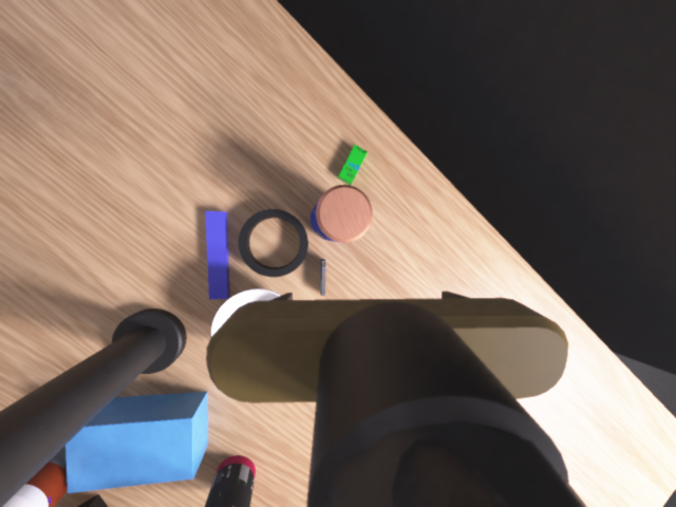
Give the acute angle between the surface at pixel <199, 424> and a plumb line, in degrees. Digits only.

0

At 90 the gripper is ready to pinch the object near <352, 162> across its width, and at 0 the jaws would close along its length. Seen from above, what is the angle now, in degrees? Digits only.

62

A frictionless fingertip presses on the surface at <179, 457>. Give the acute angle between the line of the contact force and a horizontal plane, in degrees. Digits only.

90

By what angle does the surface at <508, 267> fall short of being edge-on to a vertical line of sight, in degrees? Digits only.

90

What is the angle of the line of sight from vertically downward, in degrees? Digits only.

10

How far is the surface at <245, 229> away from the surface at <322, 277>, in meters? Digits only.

0.13

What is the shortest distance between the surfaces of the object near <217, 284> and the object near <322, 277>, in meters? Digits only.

0.14

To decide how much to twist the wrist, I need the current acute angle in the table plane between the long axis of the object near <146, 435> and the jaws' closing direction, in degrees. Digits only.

2

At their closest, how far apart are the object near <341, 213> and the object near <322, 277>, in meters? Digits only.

0.03

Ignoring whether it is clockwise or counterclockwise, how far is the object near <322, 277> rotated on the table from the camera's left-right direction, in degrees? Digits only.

89

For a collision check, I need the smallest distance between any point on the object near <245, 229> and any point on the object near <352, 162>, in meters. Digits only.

0.09

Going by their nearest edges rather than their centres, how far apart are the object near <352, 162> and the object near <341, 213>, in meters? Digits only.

0.03

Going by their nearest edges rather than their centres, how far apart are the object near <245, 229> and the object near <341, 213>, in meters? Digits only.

0.01

